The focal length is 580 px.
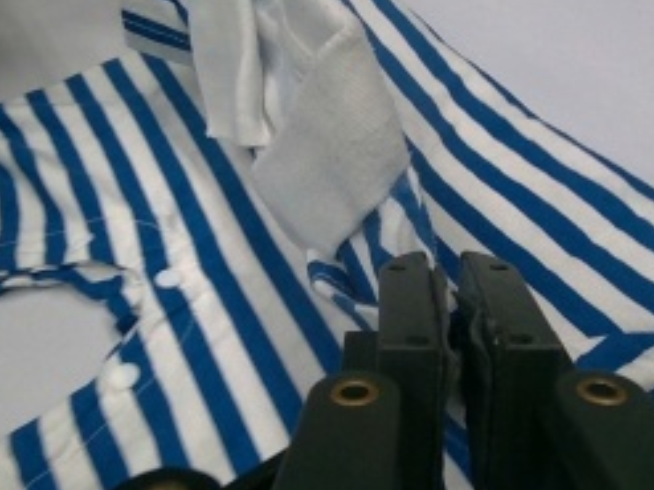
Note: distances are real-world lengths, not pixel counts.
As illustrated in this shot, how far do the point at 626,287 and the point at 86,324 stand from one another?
187mm

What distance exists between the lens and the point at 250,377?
18.7cm

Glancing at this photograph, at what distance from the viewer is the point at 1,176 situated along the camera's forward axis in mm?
267

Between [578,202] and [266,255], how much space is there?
117 mm

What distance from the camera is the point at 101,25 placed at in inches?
13.04

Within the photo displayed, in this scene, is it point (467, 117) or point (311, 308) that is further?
point (467, 117)

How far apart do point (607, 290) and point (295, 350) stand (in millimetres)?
106

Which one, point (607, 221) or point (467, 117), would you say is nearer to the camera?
point (607, 221)

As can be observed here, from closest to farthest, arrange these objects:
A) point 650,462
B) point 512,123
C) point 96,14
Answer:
point 650,462 < point 512,123 < point 96,14

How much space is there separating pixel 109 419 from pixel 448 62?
0.202 metres

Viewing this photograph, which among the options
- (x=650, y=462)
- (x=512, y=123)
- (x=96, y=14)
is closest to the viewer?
(x=650, y=462)

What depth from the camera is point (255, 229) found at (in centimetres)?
22.4

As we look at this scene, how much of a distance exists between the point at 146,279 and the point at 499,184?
0.136 m

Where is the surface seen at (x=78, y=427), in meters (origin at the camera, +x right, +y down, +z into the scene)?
(-0.077, 0.057, 0.187)

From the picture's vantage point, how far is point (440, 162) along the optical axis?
23.0 centimetres

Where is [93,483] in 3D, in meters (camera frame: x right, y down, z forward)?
(-0.068, 0.070, 0.175)

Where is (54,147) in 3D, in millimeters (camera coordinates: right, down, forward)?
(-121, -44, 274)

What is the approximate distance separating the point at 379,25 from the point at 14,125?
179mm

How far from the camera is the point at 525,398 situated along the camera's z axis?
0.072 metres

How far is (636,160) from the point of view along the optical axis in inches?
8.40

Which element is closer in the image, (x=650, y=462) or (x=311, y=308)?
(x=650, y=462)

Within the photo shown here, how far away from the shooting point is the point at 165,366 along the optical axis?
194 mm

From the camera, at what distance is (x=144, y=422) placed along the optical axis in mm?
183
